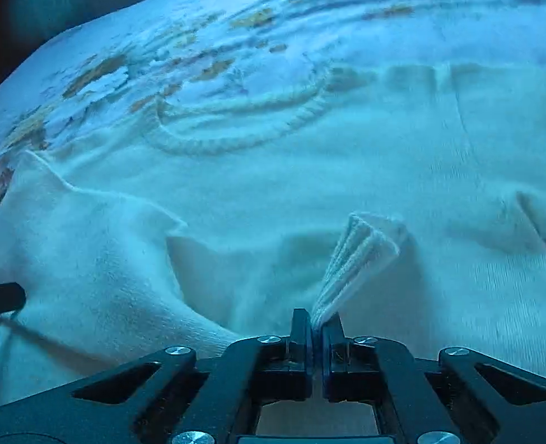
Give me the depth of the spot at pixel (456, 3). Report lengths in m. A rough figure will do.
0.38
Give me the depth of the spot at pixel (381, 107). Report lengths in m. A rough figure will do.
0.28
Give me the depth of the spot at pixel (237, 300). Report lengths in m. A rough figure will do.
0.20
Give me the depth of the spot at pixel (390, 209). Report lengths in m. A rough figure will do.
0.21
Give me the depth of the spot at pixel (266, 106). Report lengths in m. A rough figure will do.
0.33
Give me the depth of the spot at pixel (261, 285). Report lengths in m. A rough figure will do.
0.20
